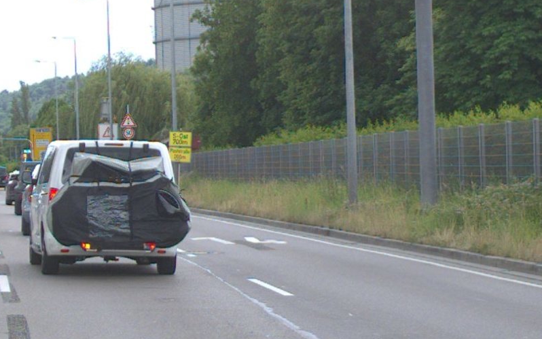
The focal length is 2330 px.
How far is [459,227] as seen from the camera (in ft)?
136

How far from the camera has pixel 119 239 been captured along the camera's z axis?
29713 mm

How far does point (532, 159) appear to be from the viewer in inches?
1744

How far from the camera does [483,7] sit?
7439cm

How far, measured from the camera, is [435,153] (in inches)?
2186

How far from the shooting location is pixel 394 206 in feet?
167

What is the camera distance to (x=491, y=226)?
3850 cm

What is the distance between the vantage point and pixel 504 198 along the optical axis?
42.3m
